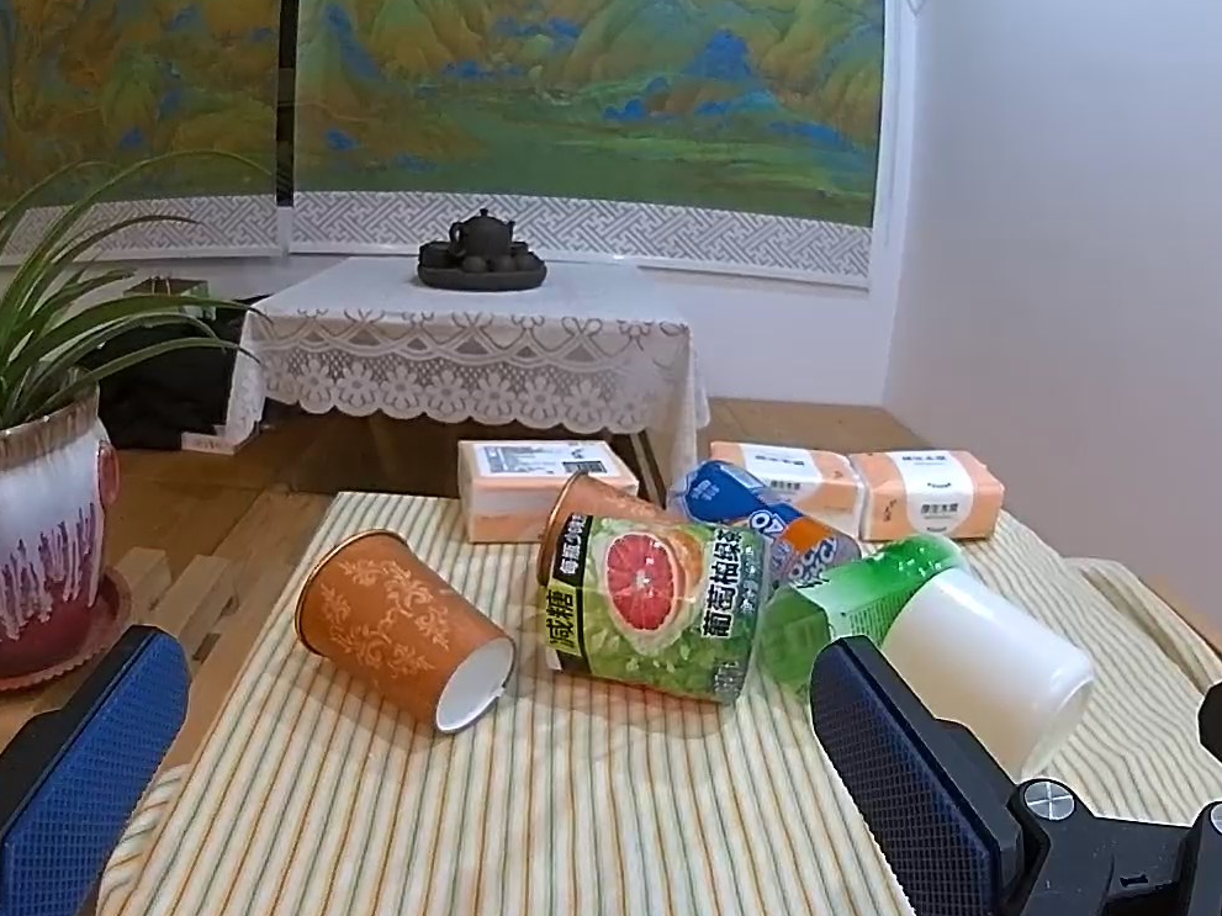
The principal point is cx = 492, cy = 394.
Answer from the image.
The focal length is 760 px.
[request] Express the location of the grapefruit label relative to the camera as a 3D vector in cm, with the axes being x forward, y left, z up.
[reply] (32.7, -6.6, -8.8)
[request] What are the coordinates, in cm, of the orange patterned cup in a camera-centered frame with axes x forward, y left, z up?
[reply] (32.1, 4.5, -9.6)
